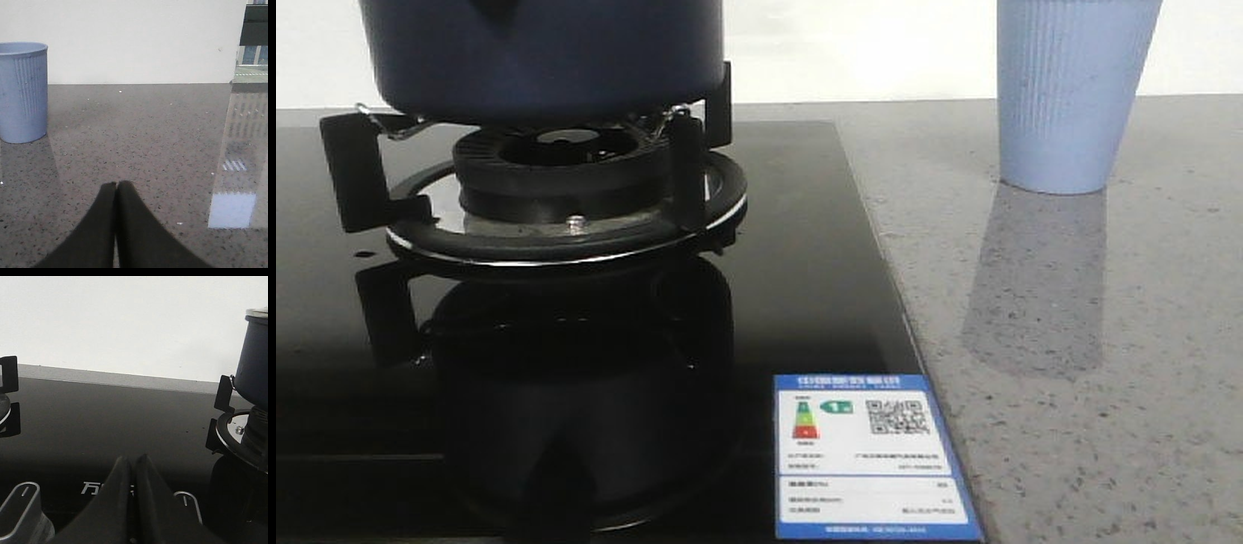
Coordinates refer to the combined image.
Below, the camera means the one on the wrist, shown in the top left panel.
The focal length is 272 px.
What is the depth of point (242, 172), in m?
0.27
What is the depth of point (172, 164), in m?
0.29
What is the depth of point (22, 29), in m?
0.53
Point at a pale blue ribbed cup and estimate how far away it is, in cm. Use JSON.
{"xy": [13, 92], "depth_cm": 29.4}
